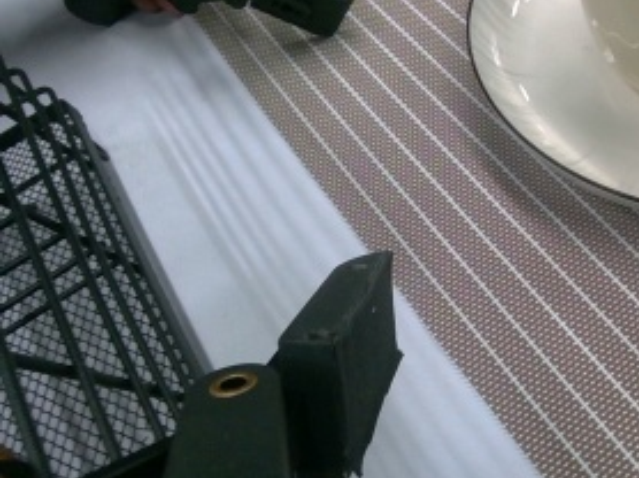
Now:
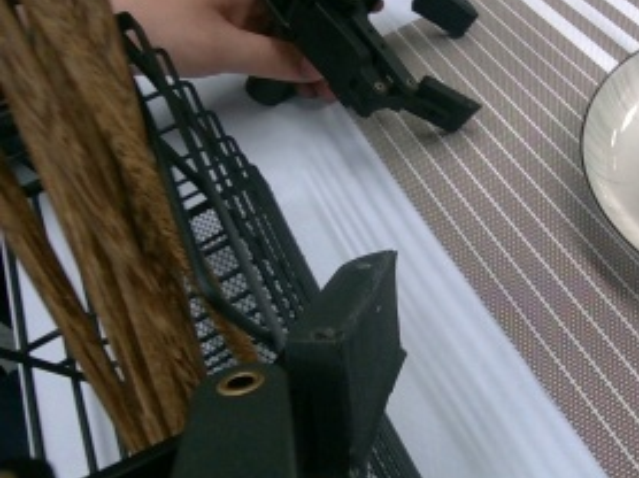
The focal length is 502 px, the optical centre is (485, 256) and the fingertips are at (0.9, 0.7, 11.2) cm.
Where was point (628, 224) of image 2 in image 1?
[536, 123]
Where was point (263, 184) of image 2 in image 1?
[78, 127]
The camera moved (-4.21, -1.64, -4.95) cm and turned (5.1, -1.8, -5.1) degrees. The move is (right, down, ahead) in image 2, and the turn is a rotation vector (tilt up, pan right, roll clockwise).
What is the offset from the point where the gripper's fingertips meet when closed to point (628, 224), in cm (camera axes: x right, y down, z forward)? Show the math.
Match in image 1: (536, 123)
Lens distortion: small
With the camera's turn undone = (536, 123) rotated by (-5.1, 1.8, 5.1) degrees = (560, 175)
Disparity in x = 560 - 628 = -68 px
Pixels from centre = 560 - 485 = 75 px
Depth = (focal length * move right - pixels from centre * move ahead) / disparity = (502 * (-4.21) - 75 * (-4.95)) / (-68) = (-2113.42 - (-371.25)) / (-68) = -1742.17 / (-68) = 25.6 cm
Right of the camera = (x - centre x) * depth / focal length = (628 - 485) * 25.6 / 502 = 7.3 cm
Down from the camera = (y - centre y) * depth / focal length = (224 - 256) * 25.6 / 502 = -1.6 cm
Offset = (right, down, depth) - fingertips = (7.3, -1.6, 25.6) - (0.9, 0.7, 11.2) = (6.4, -2.3, 14.4) cm
If I closed now, would that point be between the fingertips? no
